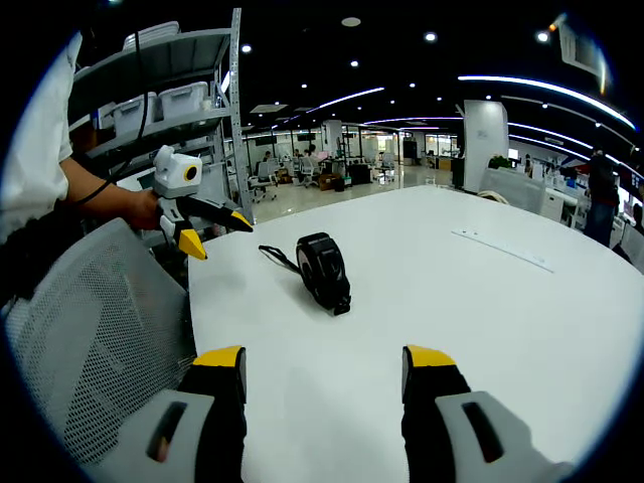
- Along the viewing direction, how far away is the spot at pixel (371, 295)?
[A] 0.296 m [B] 0.092 m [C] 0.201 m [D] 0.136 m
- [A] 0.296 m
- Along the viewing direction, how far away is the spot at pixel (258, 233)?
[A] 0.389 m [B] 0.267 m [C] 0.567 m
- [C] 0.567 m
- Along the viewing direction, how far away is the spot at pixel (259, 145)?
[A] 1.367 m [B] 3.300 m [C] 2.124 m [D] 5.127 m
- [D] 5.127 m
- Along the viewing direction, how far away is the spot at pixel (306, 229)?
[A] 1.061 m [B] 0.559 m
- [B] 0.559 m
- Along the viewing direction, how far away is the spot at pixel (469, 186)?
[A] 0.998 m [B] 8.222 m [C] 4.071 m [D] 2.015 m
- [C] 4.071 m
- Along the viewing direction, how far away is the spot at pixel (193, 277)?
[A] 0.820 m [B] 0.081 m [C] 0.380 m [D] 0.176 m
- [C] 0.380 m
- Under 3 m from the camera, the spot at pixel (340, 125)?
[A] Yes [B] No
- [B] No
- distance from the spot at pixel (469, 186) to the spot at pixel (340, 125)?
[A] 6.198 m [B] 3.815 m
- [B] 3.815 m
